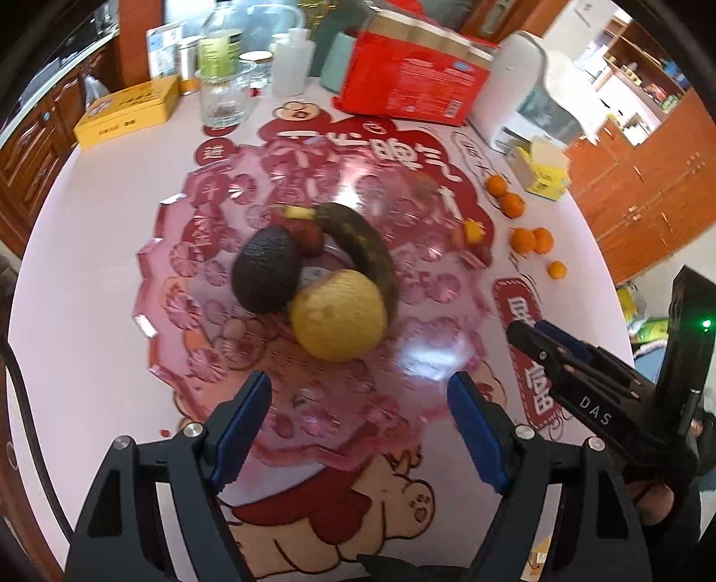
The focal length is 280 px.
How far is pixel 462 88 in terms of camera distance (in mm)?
364

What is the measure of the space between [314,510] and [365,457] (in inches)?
2.58

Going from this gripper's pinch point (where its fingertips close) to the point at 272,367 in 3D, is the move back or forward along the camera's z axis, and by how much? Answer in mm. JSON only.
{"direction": "forward", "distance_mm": 83}

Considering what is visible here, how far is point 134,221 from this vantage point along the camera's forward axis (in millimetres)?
220

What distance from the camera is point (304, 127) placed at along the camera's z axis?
1.103 ft

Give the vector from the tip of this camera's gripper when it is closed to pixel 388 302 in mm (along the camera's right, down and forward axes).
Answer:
(27, -36, 99)

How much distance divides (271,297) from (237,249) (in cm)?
7.1

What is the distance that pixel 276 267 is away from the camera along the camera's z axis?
19.3cm

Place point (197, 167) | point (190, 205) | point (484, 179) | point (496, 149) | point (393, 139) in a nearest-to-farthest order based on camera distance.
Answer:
point (190, 205)
point (197, 167)
point (393, 139)
point (484, 179)
point (496, 149)

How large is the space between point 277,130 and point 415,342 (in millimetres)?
333

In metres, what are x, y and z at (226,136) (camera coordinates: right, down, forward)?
(-0.178, -0.229, 0.295)

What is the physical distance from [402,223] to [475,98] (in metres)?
0.402

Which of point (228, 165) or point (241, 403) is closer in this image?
point (241, 403)

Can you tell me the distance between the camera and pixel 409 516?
7.76 inches

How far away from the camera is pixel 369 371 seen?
0.780ft

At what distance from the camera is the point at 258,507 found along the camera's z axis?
0.169 meters

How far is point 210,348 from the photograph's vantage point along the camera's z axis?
175 mm

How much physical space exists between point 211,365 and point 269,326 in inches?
2.71

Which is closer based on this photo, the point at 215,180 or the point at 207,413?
the point at 207,413

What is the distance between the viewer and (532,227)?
0.411 metres

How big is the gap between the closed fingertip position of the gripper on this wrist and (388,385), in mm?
119

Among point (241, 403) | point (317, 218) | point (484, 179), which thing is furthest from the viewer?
point (484, 179)

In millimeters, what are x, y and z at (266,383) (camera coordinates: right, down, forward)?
(-38, 34, 109)

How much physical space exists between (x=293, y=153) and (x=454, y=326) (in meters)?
0.220

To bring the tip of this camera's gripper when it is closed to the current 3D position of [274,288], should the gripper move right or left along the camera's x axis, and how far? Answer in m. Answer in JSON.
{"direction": "left", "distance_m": 0.059}

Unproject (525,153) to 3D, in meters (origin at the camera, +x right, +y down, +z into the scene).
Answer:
(0.353, -0.315, 0.433)

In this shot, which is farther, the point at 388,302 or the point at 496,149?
the point at 496,149
